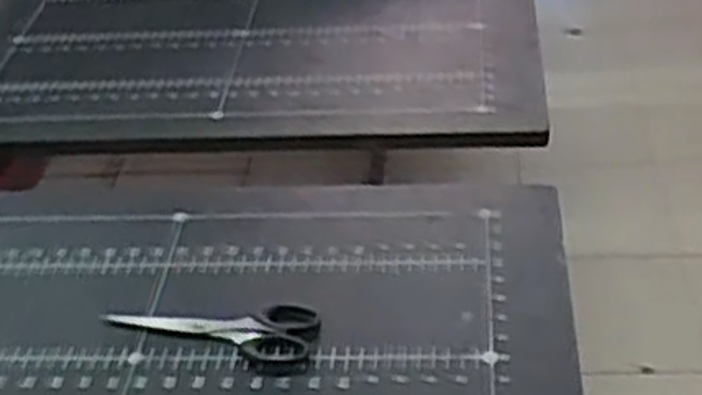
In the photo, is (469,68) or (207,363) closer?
(207,363)

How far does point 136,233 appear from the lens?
2.905 ft

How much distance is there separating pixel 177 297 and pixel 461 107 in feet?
1.119

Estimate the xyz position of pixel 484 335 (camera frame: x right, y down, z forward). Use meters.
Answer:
(0.096, 0.099, 0.753)

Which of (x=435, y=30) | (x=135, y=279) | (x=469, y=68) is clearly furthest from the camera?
(x=435, y=30)

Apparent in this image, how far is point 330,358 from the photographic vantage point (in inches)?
29.17

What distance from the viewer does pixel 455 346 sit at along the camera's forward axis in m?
0.747

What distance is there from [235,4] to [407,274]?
53.3cm

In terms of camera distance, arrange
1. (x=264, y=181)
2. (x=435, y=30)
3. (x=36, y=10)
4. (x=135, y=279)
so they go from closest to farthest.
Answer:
(x=135, y=279), (x=264, y=181), (x=435, y=30), (x=36, y=10)

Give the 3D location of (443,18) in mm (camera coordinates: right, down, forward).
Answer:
(103, -199, 1164)

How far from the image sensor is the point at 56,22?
49.23 inches

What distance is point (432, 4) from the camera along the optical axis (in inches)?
46.56

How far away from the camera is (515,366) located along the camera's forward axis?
28.42 inches

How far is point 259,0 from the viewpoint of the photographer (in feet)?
4.011

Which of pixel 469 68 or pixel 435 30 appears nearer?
pixel 469 68

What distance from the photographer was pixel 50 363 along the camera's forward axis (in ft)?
2.486

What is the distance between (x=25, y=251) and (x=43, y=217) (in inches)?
1.67

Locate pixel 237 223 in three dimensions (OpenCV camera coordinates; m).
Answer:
(-0.095, 0.022, 0.876)

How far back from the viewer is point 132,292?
32.04 inches

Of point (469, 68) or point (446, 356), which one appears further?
point (469, 68)

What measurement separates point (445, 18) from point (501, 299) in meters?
0.473

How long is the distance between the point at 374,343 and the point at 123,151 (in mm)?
386

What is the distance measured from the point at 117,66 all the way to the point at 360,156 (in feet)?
1.037
